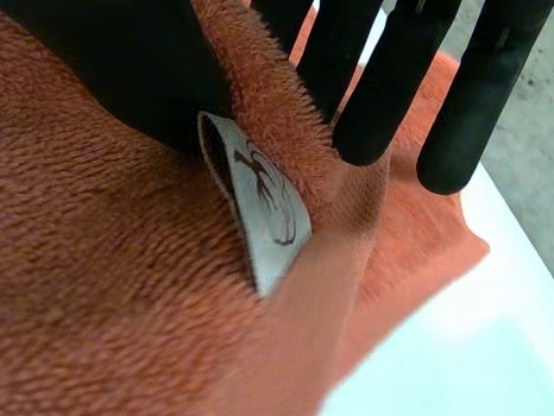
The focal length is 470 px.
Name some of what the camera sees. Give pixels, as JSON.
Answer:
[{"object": "white label", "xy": [265, 208]}]

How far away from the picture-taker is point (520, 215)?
0.435 meters

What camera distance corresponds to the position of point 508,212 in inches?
16.80

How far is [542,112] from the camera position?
0.417 metres

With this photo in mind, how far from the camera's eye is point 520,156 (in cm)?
43.1

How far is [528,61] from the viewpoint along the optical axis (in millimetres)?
420

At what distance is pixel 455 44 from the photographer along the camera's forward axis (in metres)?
0.459

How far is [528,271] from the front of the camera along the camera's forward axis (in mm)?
372

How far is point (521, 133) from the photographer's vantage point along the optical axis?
429mm
